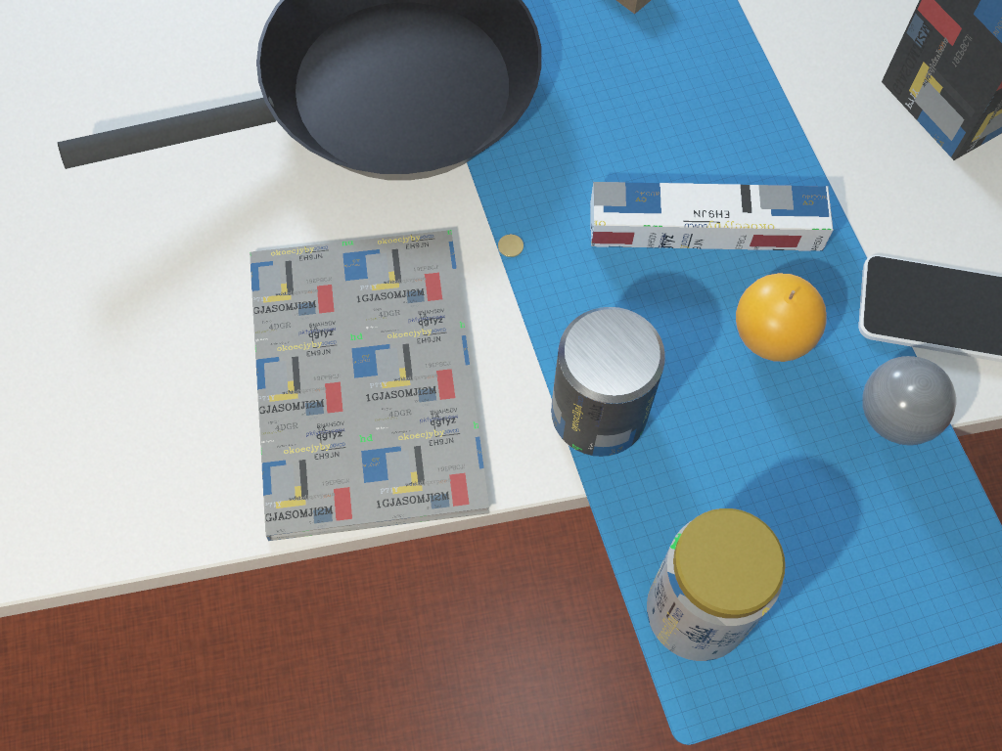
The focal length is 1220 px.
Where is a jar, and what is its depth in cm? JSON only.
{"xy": [715, 584], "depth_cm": 74.9}
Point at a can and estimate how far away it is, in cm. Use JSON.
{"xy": [606, 380], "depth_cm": 83.1}
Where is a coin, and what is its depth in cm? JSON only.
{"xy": [511, 245], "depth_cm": 99.9}
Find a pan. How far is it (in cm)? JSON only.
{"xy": [370, 86], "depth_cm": 106.2}
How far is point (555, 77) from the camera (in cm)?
107.4
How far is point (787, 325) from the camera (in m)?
0.909
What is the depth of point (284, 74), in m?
1.049
